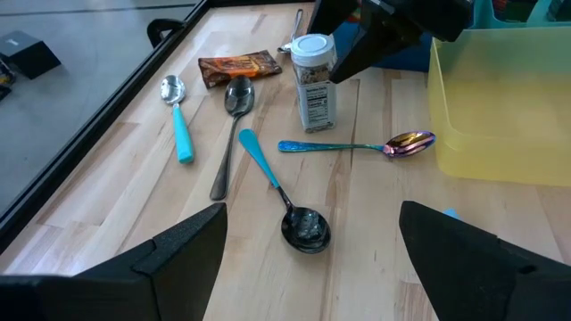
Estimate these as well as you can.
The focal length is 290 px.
To line up with the crinkled brown snack wrapper at column 254, row 65, should the gripper sidestep left or right?
left
Which way does the turquoise handle at column 246, row 136 have to go in the picture to reach the jar at column 314, row 58? Up or down?
up
Which is farther from the gripper's fingertips, the iridescent spoon at column 413, row 142 or the dark metal spoon at column 238, row 96?
dark metal spoon
Which way, left or right, should the iridescent spoon at column 413, row 142 be dragged across the image to reach the turquoise handle at column 246, row 136?
left
